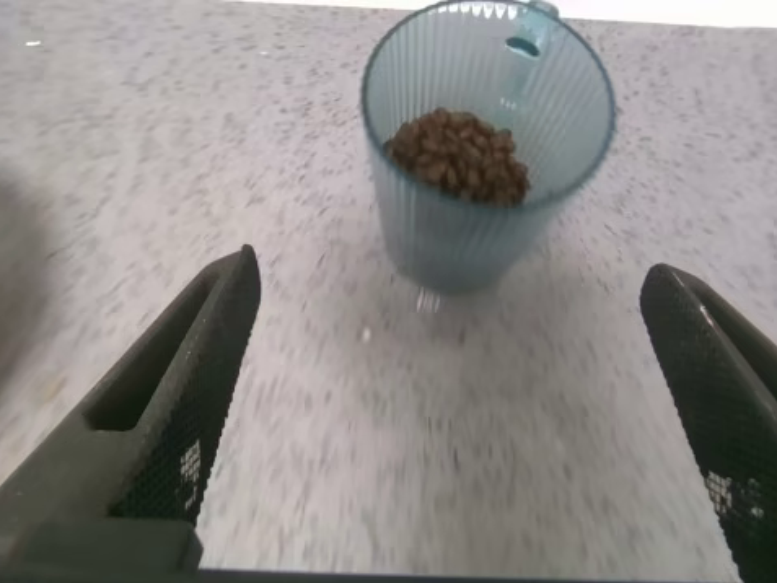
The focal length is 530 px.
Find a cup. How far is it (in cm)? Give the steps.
Location: (487, 212)
Edge pixels: (371, 161), (614, 121)
Span in pixels = sqrt((614 - 371)^2 + (161 - 121)^2) = 246 px
True span ≈ 8.0 cm
Depth = focal length * true span / span in pixels = 530 * 8.0 / 246 = 17.2 cm
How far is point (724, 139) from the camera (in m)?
0.298
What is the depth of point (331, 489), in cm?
23.5
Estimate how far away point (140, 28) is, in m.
0.306
